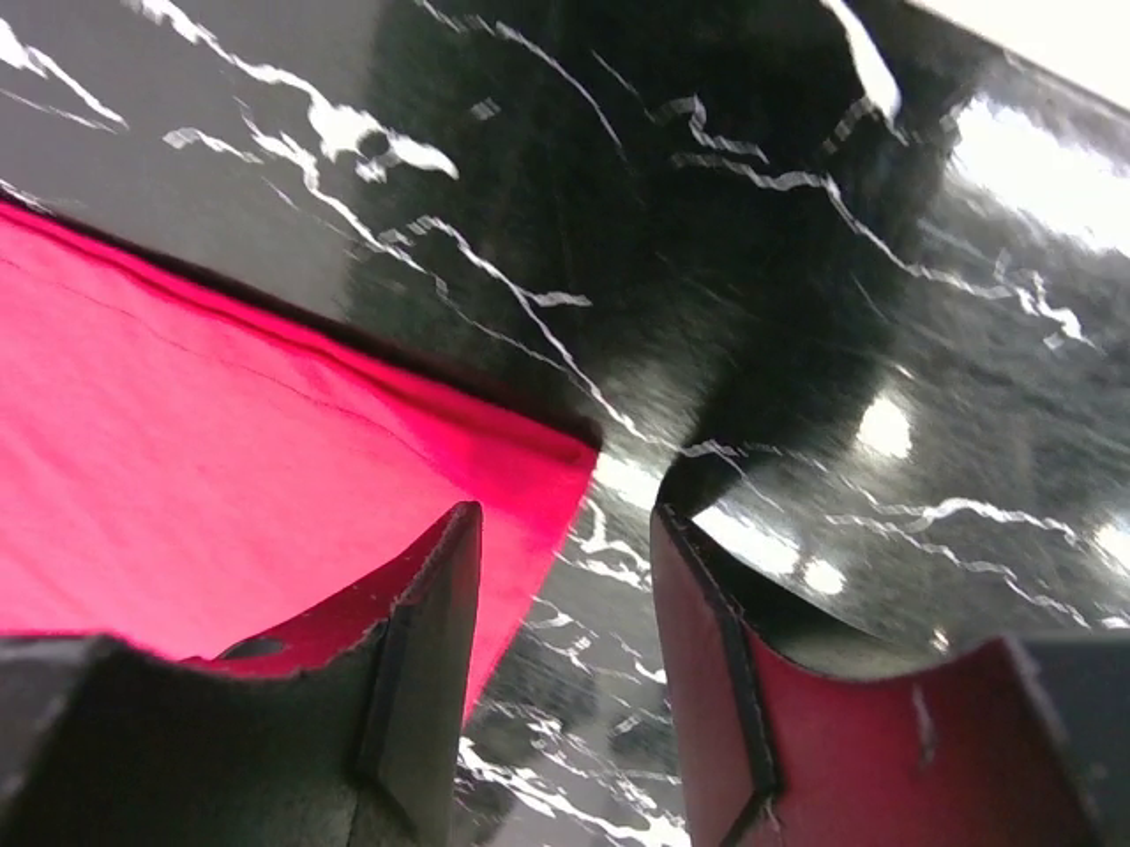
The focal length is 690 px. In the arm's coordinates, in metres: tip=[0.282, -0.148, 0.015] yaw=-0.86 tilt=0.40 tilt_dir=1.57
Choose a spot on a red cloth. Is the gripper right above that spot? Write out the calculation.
Red cloth: at (214, 466)
Going straight down, the gripper lands at: (571, 506)
Error right in the picture ≈ -0.103 m
Error up in the picture ≈ -0.013 m, ignoring height (the point only appears above the landing spot because of the viewpoint)
Picture right, in the arm's axes = (cos(yaw), sin(yaw)) = (cos(-0.86), sin(-0.86)) = (0.652, -0.758)
Picture up, in the arm's axes = (-sin(yaw), cos(yaw)) = (0.758, 0.652)
Move = error right × picture right + error up × picture up = -0.103 × (0.652, -0.758) + (-0.013) × (0.758, 0.652) = (-0.077, 0.070) m
Target = tip + move = (0.282, -0.148) + (-0.077, 0.070) = (0.205, -0.078) m
Length of the move = √((-0.077)² + 0.070²) = 0.104 m
Lined up (within 0.02 m)? 0.104 ≥ 0.02, so no
